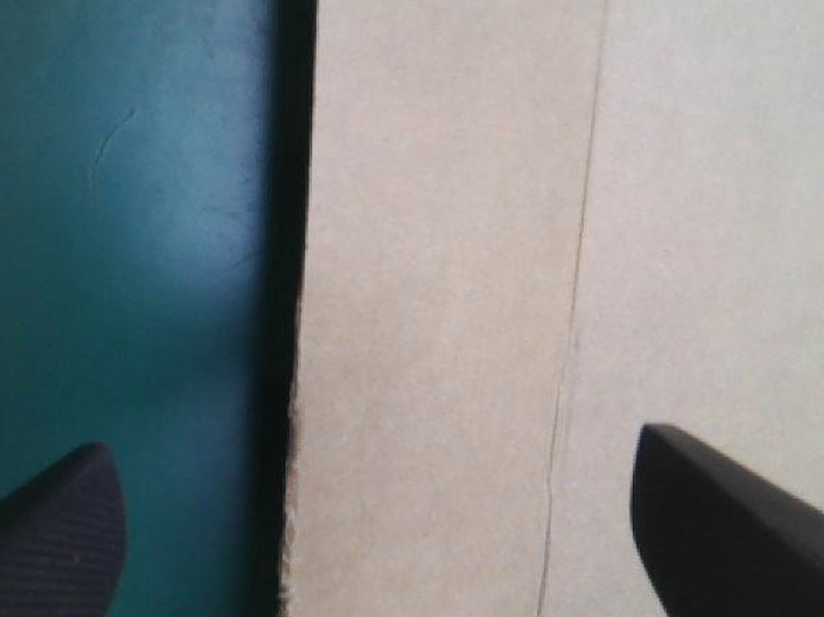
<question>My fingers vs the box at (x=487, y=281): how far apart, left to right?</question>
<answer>For the fingers to line up with the box at (x=487, y=281), the hand should shift 35 millimeters right.</answer>
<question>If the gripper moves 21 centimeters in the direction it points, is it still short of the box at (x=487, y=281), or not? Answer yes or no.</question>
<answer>No.</answer>
